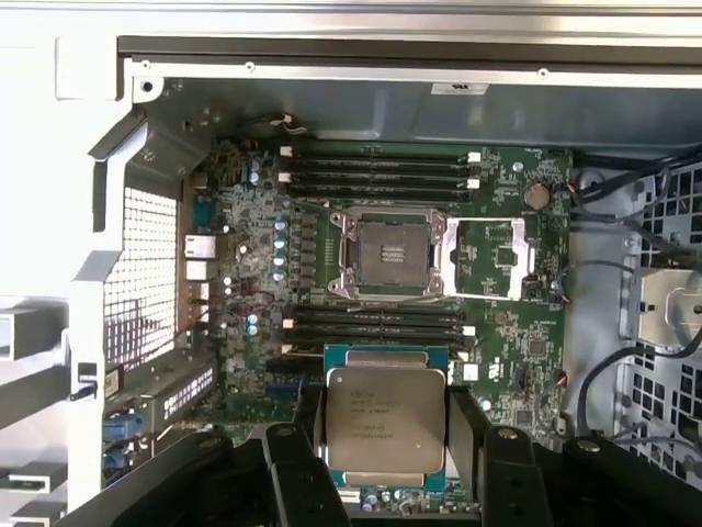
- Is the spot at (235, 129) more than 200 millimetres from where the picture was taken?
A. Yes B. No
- A
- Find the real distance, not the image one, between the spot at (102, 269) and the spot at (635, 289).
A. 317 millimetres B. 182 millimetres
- A
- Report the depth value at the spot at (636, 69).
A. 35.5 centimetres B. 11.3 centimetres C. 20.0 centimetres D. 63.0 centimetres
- C
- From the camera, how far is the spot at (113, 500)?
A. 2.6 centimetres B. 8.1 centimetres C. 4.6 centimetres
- B
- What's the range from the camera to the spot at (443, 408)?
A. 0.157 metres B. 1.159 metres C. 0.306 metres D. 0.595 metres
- A
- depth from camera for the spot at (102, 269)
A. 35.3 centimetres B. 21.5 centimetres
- B
